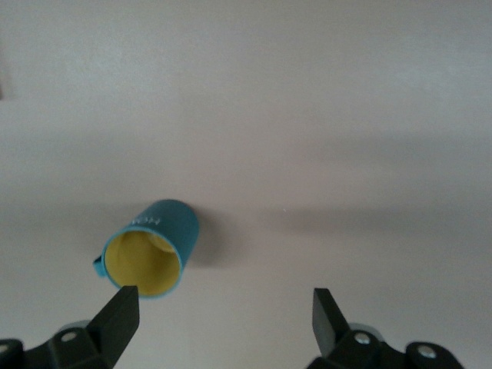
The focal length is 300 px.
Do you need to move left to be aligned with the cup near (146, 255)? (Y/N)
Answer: Y
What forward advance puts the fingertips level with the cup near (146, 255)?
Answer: 0.207 metres along the approach axis.
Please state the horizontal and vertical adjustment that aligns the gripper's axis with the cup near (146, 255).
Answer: Shift 0.115 metres left and 0.053 metres down.
